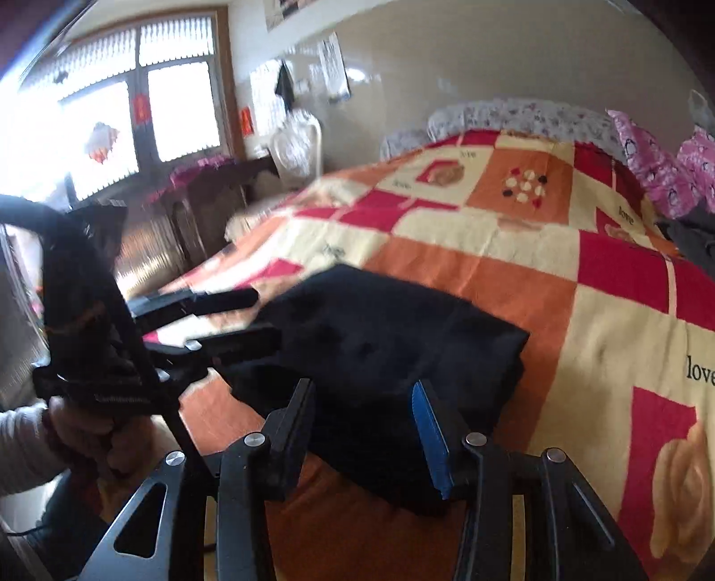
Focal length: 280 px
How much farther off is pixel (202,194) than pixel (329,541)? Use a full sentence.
How much farther pixel (202,194) is than pixel (329,541) from the camera: 129 cm.

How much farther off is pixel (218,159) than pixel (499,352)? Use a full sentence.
How much farther pixel (218,159) is than pixel (499,352) from the camera: 139 cm.

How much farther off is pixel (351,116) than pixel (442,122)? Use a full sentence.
How much farther pixel (351,116) is than pixel (442,122) from the camera: 54 cm.

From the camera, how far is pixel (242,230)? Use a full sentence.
Pixel (242,230) has a depth from the camera of 150 cm.

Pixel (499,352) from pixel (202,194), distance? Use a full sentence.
The vector from pixel (499,352) to pixel (202,194) has a length of 181 cm.

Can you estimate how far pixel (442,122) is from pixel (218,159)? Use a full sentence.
Measured point to point, pixel (218,159) and pixel (442,122) are 153 cm apart.

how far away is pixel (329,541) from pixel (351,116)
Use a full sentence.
The segment joining pixel (351,116) and pixel (329,541) has a length of 189 cm.

